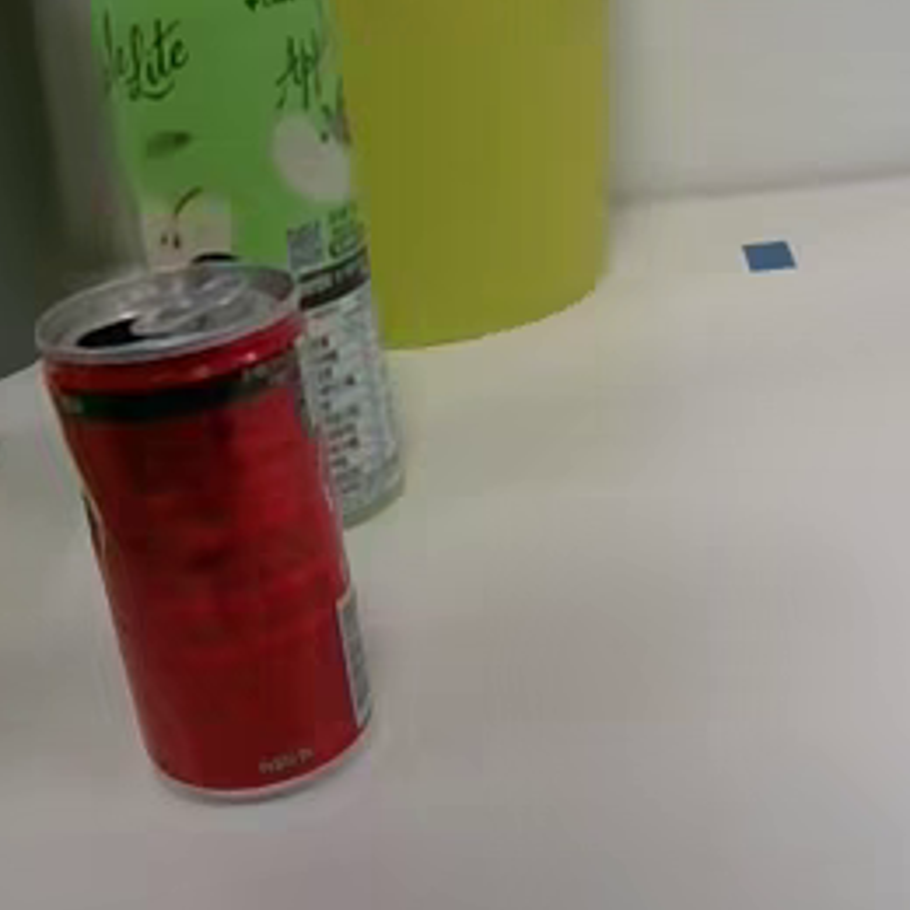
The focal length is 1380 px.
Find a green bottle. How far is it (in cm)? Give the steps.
Pixel: (236, 138)
Endpoints: (119, 171), (348, 123)
Apparent span = √((348 − 119)² + (171 − 123)²) = 234 px
True span ≈ 6.2 cm
Depth = focal length × true span / apparent span = 1380 × 6.2 / 234 = 36.6 cm
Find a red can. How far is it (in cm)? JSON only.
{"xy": [215, 537], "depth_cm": 26.6}
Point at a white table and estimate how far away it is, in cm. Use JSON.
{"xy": [740, 782], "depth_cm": 28.5}
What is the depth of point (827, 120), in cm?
66.4
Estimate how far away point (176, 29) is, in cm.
33.7
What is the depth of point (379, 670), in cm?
34.0
